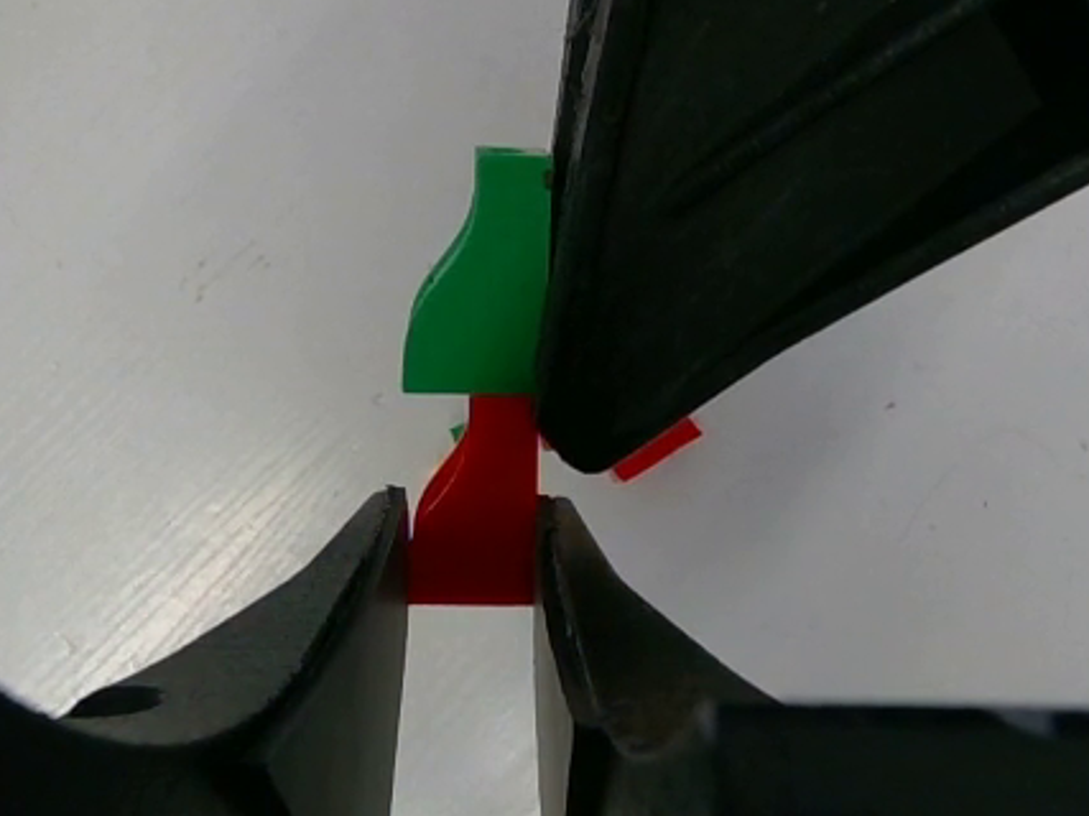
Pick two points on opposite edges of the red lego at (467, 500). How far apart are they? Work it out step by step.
True span ≈ 1.7 cm
Opposite edges: (421, 499), (536, 503)
Apparent span = sqrt((536 - 421)^2 + (503 - 499)^2) = 115 px
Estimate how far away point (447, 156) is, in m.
0.329
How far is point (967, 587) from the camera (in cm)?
32.8
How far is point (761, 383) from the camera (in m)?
0.330
